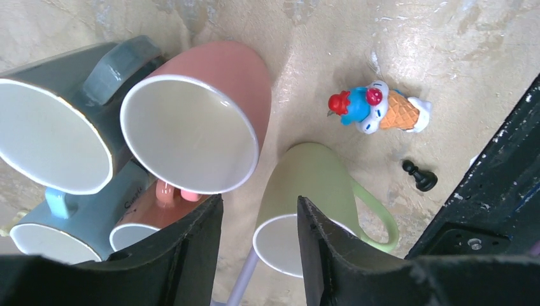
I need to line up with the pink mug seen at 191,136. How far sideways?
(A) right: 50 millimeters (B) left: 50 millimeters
B

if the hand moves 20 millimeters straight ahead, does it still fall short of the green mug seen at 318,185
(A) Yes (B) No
A

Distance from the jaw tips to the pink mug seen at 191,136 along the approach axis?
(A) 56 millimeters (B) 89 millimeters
A

